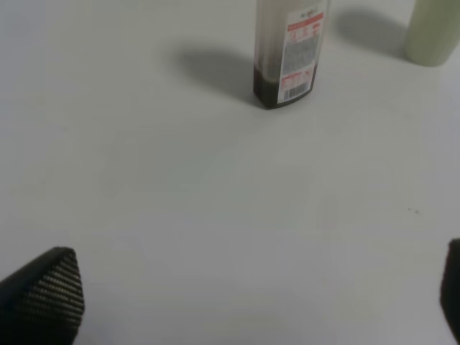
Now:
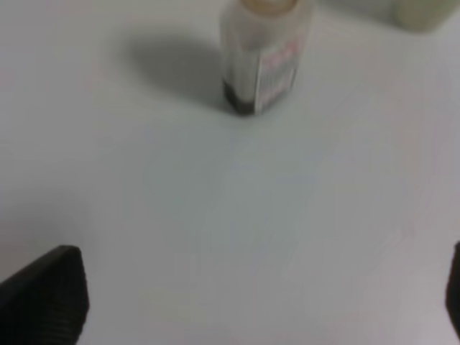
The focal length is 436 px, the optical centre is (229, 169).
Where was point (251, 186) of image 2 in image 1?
[268, 151]
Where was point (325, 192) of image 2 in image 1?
[334, 162]
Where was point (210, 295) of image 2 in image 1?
[219, 224]
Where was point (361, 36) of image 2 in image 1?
[375, 63]
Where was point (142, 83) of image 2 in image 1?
[189, 75]
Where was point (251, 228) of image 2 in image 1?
[265, 180]
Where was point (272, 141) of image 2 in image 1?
[291, 123]
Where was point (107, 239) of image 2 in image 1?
[137, 173]
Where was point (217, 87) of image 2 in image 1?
[250, 83]
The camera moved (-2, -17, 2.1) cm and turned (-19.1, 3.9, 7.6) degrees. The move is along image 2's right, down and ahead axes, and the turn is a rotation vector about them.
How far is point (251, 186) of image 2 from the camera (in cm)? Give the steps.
In image 1: (268, 151)
Lens distortion: small
Without the rotation = (268, 151) rotated by (19.1, -3.9, -7.6) degrees = (227, -5)
Parallax in y = -5 - 186 = -191 px
Pixels from centre = -5 - 169 = -174 px
Depth = (focal length * move down - pixels from centre * move ahead) / parallax = (436 * (-17) - (-174) * 2.1) / (-191) = (-7412 - (-365.4)) / (-191) = -7046.6 / (-191) = 36.9 cm
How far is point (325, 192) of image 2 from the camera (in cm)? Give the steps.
In image 1: (334, 162)
Lens distortion: small
Without the rotation = (334, 162) rotated by (19.1, -3.9, -7.6) degrees = (297, -1)
Parallax in y = -1 - 192 = -193 px
Pixels from centre = -1 - 169 = -170 px
Depth = (focal length * move down - pixels from centre * move ahead) / parallax = (436 * (-17) - (-170) * 2.1) / (-193) = (-7412 - (-357)) / (-193) = -7055 / (-193) = 36.6 cm
